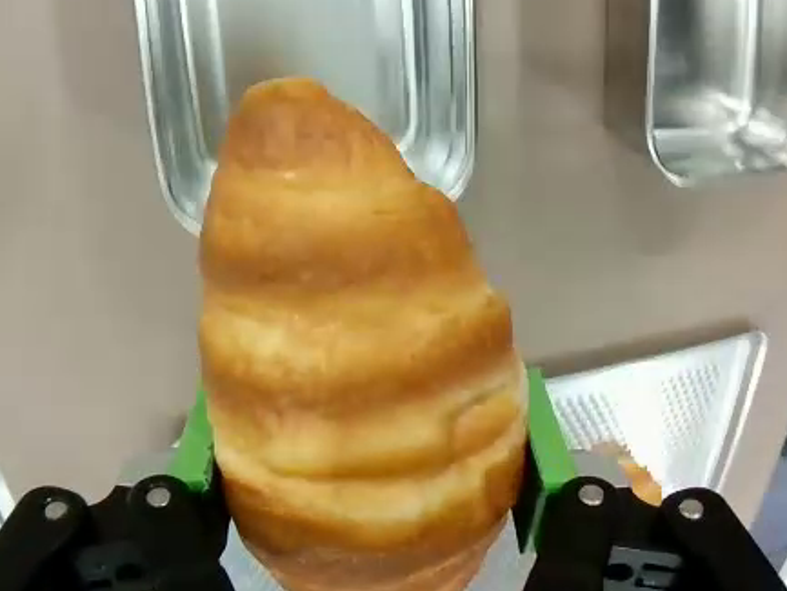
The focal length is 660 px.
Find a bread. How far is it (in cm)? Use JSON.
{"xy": [355, 368], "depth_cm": 9.4}
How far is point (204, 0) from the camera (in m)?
0.276
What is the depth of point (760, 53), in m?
0.335
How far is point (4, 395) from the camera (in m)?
0.317
